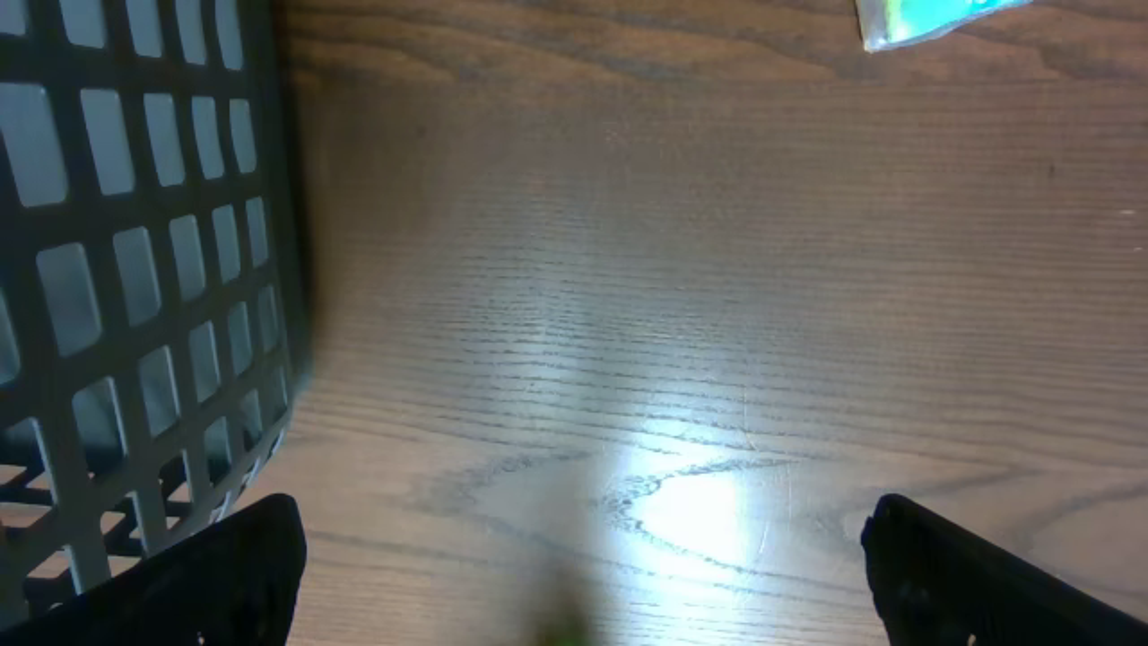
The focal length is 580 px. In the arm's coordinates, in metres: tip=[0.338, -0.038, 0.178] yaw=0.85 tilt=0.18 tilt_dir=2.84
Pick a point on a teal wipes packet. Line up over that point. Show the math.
Teal wipes packet: pixel (903, 33)
Spot straight below the gripper: (606, 280)
Offset right in the image ≈ 0.106 m
Offset up in the image ≈ 0.101 m
Image right, in the arm's axes = (cos(yaw), sin(yaw)) = (cos(0.85), sin(0.85)) = (0.660, 0.751)
Image up, in the arm's axes = (-sin(yaw), cos(yaw)) = (-0.751, 0.660)
Move = offset right * image right + offset up * image up = 0.106 * (0.660, 0.751) + 0.101 * (-0.751, 0.660) = (-0.006, 0.146) m
Goal = tip + move = (0.338, -0.038) + (-0.006, 0.146) = (0.332, 0.108) m
Length of the move = sqrt((-0.006)^2 + 0.146^2) = 0.146 m
Lined up before the move (within 0.02 m)? 0.146 >= 0.02, so no
